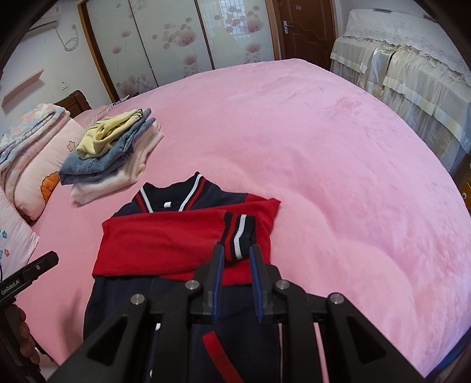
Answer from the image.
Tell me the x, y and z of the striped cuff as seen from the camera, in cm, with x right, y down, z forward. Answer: [0.2, 4.4, 21.8]
